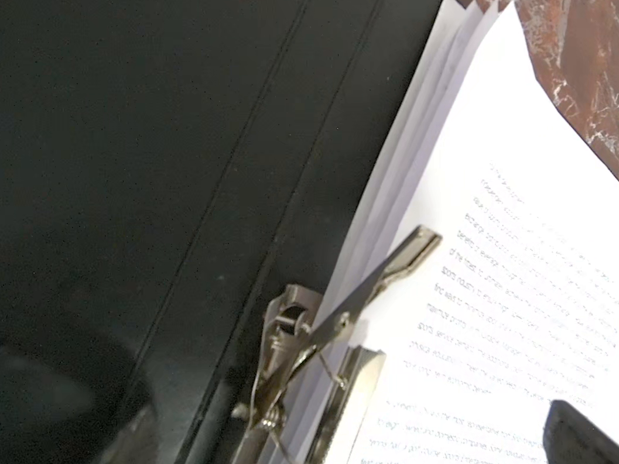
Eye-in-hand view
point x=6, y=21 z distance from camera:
3.4 in
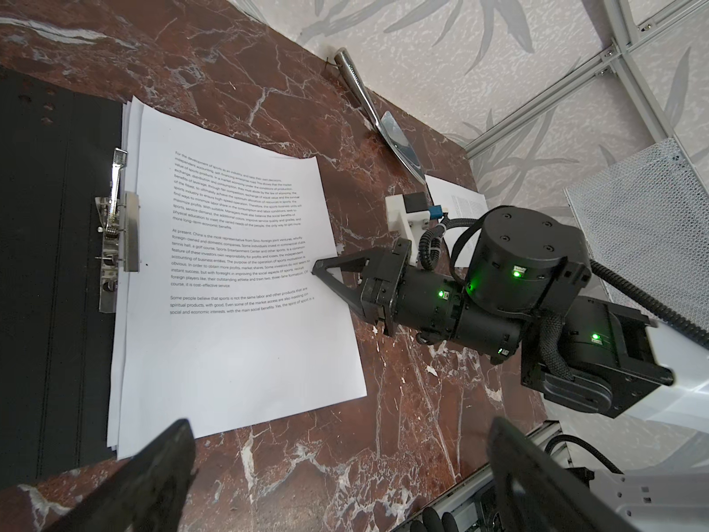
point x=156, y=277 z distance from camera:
10.6 in
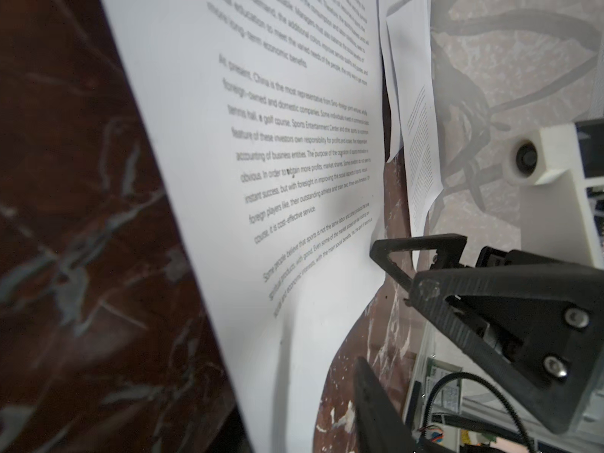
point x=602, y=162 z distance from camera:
5.2 in
